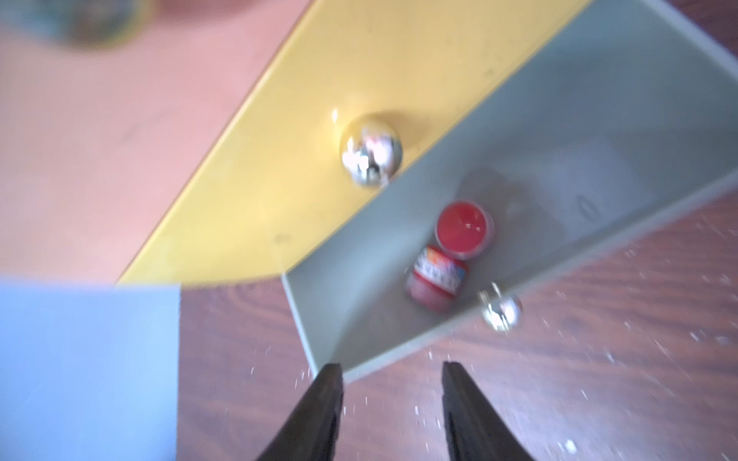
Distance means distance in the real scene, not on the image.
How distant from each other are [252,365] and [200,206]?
31.4 cm

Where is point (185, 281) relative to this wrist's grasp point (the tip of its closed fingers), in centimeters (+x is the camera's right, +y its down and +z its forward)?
(-9.0, -2.9, 2.4)

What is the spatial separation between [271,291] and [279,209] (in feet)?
0.813

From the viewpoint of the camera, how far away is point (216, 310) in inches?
14.79

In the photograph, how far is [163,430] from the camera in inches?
16.95

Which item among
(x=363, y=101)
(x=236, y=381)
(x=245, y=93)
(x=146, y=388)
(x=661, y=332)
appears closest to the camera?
(x=245, y=93)

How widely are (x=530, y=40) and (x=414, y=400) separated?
0.792 ft

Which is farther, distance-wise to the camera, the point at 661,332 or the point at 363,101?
the point at 661,332

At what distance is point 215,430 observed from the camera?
36.2 cm

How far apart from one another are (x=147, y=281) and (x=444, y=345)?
19.8 cm

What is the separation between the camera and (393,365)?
0.236 meters

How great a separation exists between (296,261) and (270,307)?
19.6 centimetres

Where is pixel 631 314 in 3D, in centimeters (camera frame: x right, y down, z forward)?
(16.0, 4.9, 16.2)

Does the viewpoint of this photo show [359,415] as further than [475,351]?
Yes

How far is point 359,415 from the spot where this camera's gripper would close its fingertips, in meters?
0.194

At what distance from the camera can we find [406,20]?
6.6 centimetres

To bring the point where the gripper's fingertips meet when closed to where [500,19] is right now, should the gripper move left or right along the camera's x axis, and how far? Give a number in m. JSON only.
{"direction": "right", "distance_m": 0.036}

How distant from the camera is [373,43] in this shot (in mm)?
67

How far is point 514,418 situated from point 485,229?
137mm

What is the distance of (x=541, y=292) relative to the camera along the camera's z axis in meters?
0.186

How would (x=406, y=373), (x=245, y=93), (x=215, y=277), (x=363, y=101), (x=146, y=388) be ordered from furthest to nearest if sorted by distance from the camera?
1. (x=146, y=388)
2. (x=406, y=373)
3. (x=215, y=277)
4. (x=363, y=101)
5. (x=245, y=93)

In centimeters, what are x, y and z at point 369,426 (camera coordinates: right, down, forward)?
(-0.8, 17.2, 24.4)

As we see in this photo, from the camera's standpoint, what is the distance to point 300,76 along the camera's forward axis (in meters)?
0.064

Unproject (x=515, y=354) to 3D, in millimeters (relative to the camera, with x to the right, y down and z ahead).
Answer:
(101, 85, 191)

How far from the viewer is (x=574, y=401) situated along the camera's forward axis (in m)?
0.173

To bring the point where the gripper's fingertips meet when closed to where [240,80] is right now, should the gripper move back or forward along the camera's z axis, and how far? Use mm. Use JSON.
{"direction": "back", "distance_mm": 37}

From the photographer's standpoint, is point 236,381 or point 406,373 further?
point 236,381
